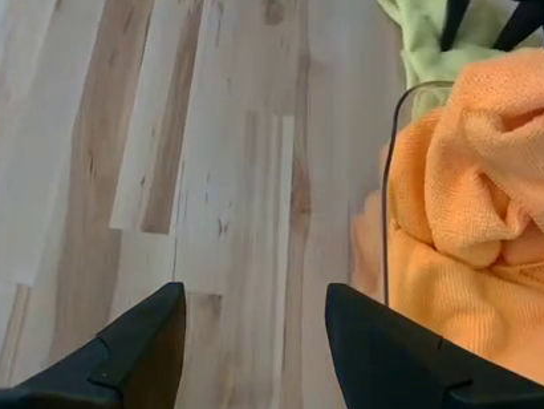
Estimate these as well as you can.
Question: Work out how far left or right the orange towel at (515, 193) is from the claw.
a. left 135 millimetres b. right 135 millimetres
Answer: b

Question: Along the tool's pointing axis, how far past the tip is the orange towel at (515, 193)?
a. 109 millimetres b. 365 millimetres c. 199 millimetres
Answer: a

